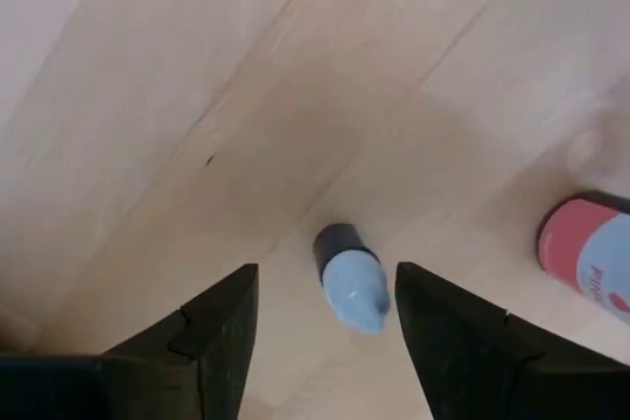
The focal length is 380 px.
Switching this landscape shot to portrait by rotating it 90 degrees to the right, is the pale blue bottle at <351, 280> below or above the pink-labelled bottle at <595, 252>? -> above
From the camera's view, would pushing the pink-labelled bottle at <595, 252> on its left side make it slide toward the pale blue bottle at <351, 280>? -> no
